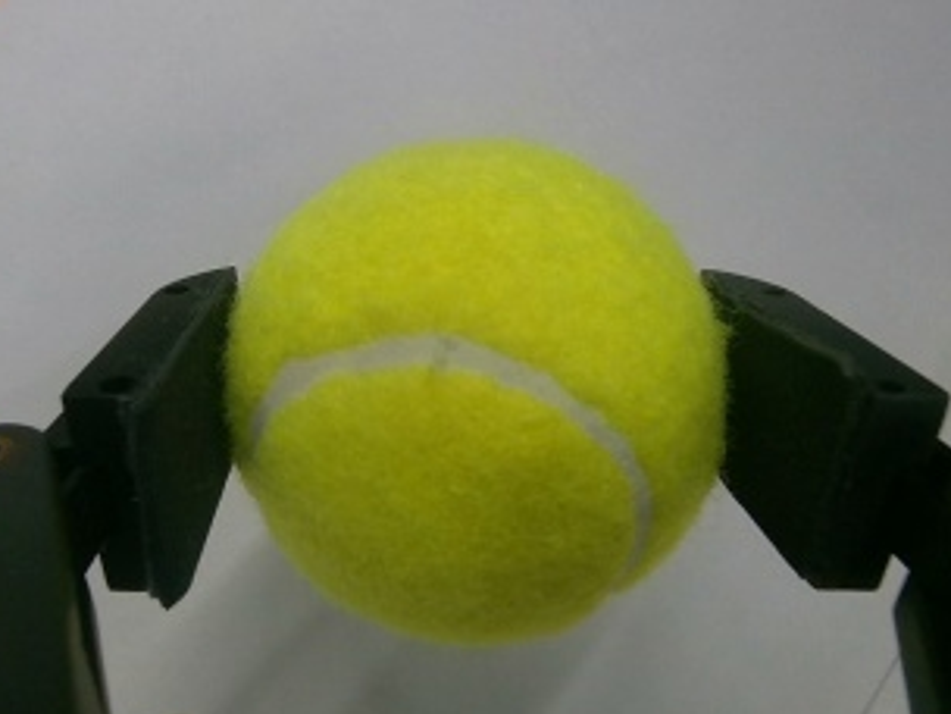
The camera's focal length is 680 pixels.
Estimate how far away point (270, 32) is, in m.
0.208
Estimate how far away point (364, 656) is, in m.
0.142
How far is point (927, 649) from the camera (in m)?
0.069
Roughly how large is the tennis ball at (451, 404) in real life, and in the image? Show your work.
Physical size ≈ 6.6 cm
Endpoints: (270, 525), (681, 251)
Apparent size = √((681 - 270)² + (525 - 251)²) = 494 px
